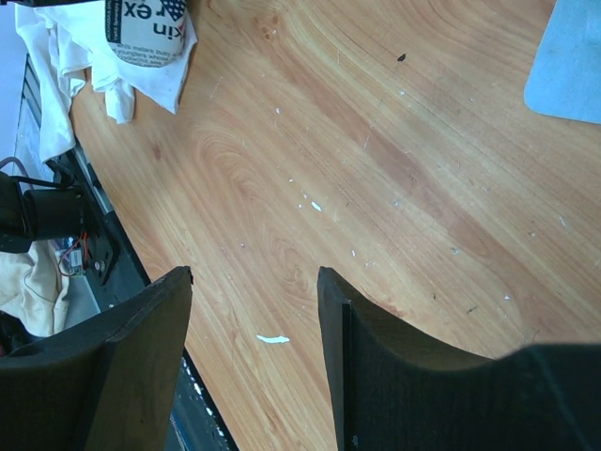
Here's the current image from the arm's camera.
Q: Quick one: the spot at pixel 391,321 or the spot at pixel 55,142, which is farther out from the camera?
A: the spot at pixel 55,142
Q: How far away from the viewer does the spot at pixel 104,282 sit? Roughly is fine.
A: 473 mm
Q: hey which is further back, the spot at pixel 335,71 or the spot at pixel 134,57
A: the spot at pixel 134,57
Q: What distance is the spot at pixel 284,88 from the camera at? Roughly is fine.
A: 263 mm
